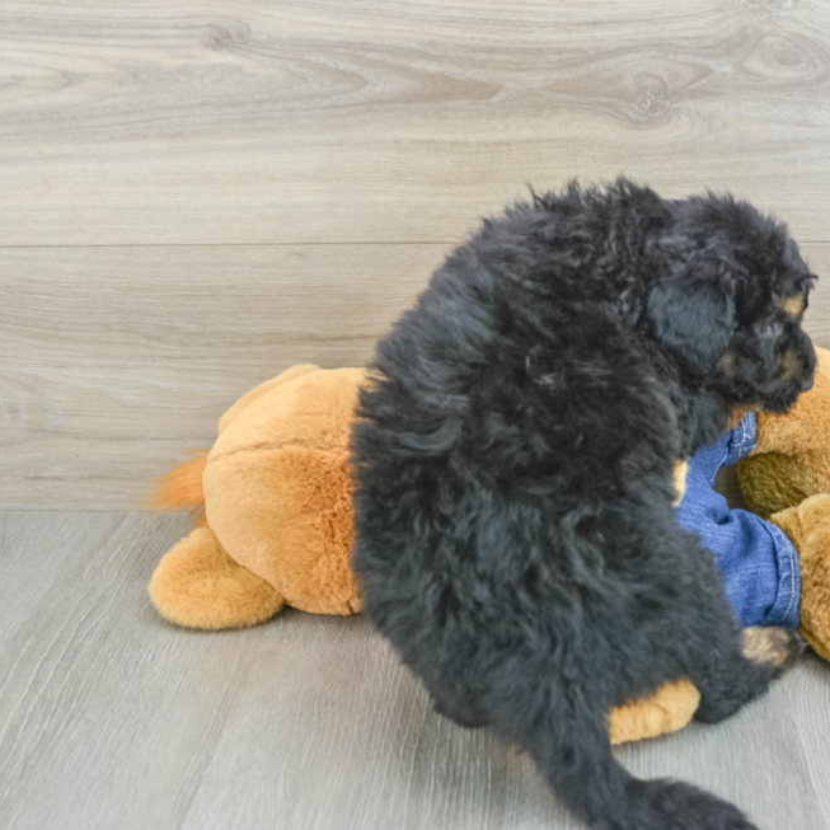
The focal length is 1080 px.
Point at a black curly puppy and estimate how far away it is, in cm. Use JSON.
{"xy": [572, 476], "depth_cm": 46.7}
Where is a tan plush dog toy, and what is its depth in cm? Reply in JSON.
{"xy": [786, 483], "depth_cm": 66.3}
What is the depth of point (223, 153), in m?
0.666
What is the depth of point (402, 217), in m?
0.675
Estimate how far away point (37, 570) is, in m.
0.711
